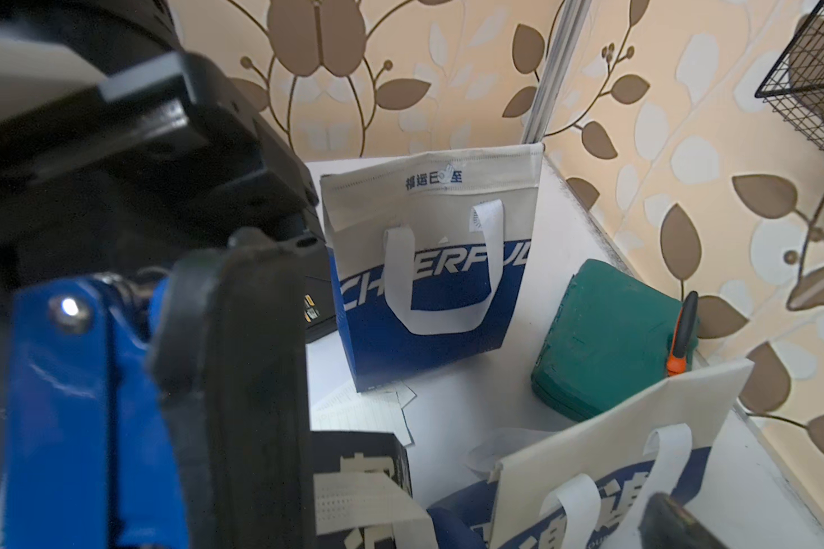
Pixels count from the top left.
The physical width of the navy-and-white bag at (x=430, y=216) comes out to 19.0 cm.
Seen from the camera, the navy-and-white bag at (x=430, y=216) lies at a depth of 32.5 cm.
